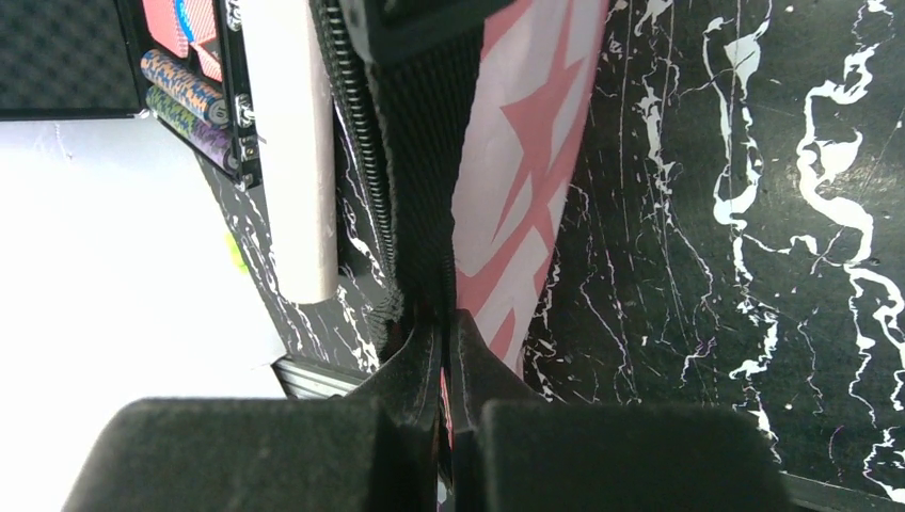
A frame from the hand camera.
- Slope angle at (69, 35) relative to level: 73 deg
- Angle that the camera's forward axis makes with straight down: 49 deg
